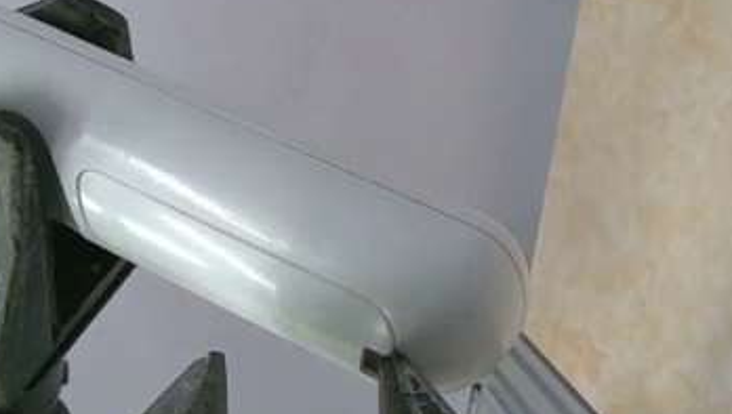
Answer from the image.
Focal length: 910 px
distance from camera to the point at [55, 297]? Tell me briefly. Roughly 19.2 centimeters.
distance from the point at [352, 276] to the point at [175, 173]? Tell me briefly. Best guess: 3.3 centimeters.
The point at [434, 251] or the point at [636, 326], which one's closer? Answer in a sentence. The closer one is the point at [434, 251].
